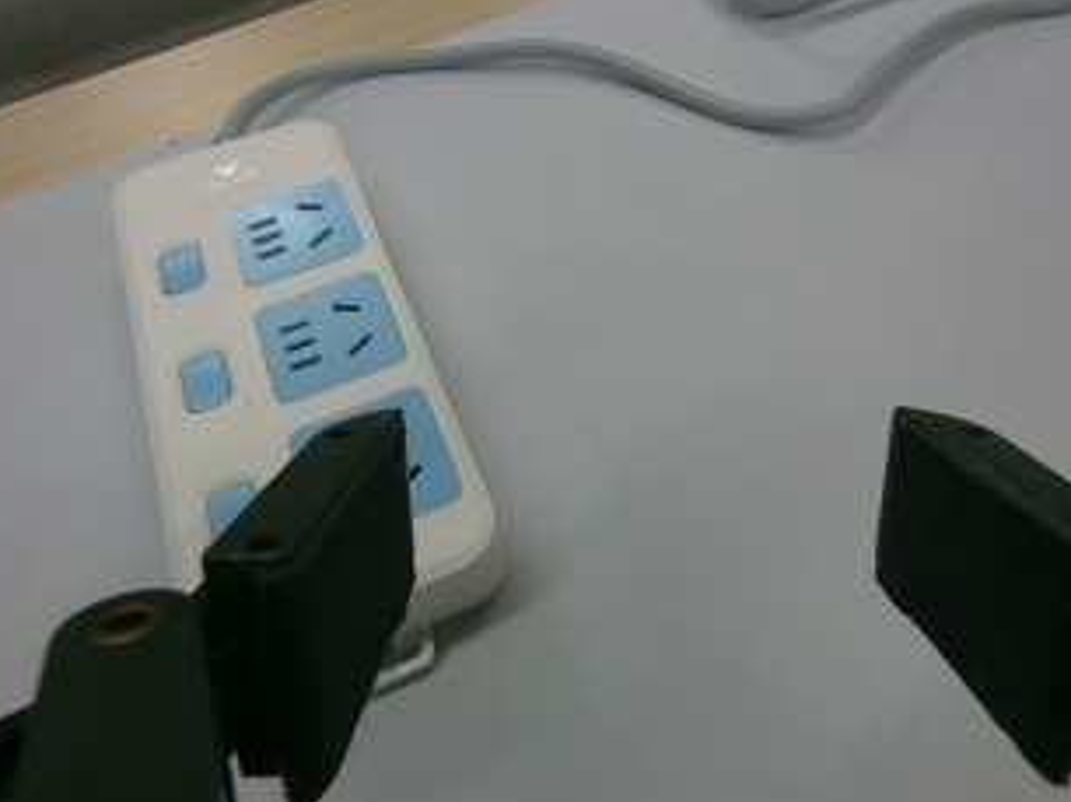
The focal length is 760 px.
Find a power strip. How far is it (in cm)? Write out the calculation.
Location: (281, 348)
Edge pixels: (156, 461), (434, 374)
Size in pixels = √((434 − 156)² + (461 − 374)²) = 291 px
True size ≈ 6.9 cm
Distance = focal length × true size ÷ size in pixels = 760 × 6.9 ÷ 291 = 18.0 cm
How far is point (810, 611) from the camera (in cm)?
18.7
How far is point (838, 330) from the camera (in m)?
0.232
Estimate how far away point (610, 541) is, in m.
0.198
